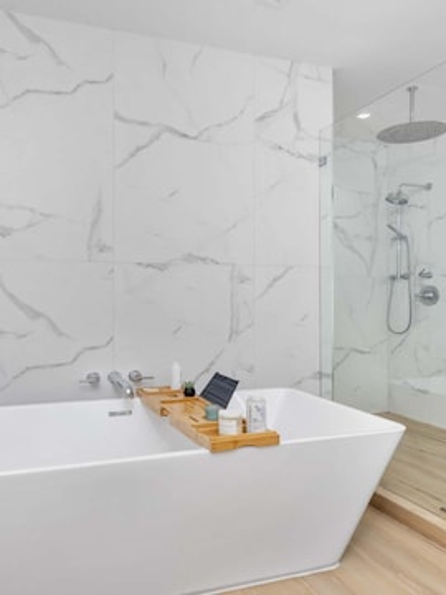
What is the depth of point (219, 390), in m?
2.400
